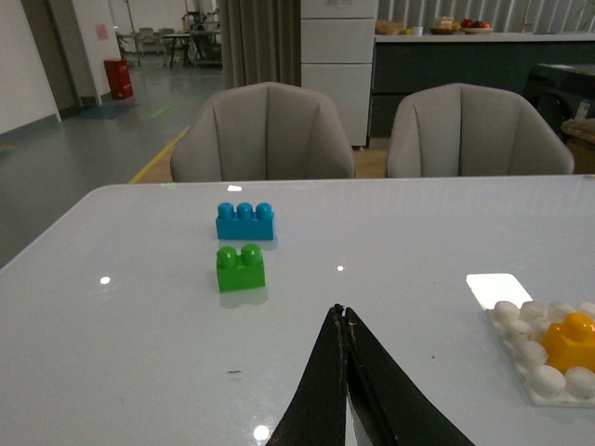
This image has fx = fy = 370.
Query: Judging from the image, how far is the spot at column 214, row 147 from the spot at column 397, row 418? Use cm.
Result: 101.2 cm.
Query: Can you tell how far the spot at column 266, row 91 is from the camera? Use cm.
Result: 102.9 cm.
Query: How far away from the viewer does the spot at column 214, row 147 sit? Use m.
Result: 1.012 m.
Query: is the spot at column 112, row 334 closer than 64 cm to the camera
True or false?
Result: True.
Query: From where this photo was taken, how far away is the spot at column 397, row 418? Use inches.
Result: 2.5 in.
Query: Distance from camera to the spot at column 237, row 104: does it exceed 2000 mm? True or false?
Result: False.
